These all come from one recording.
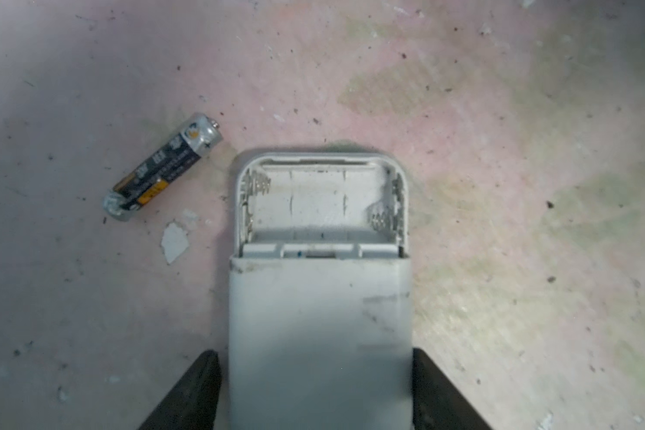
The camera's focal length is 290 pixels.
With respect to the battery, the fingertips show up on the right side of the frame.
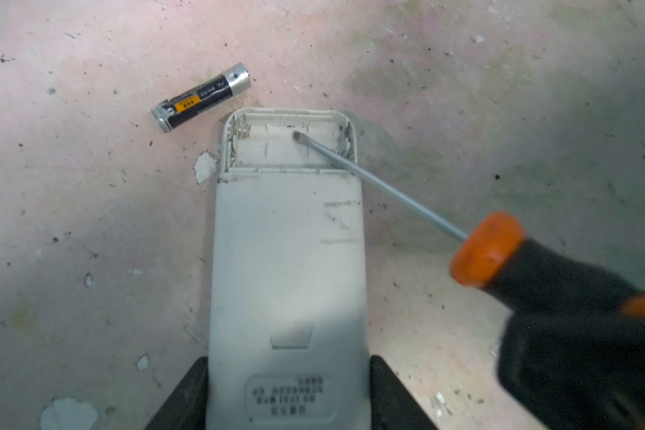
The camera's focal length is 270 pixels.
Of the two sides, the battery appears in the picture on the left.
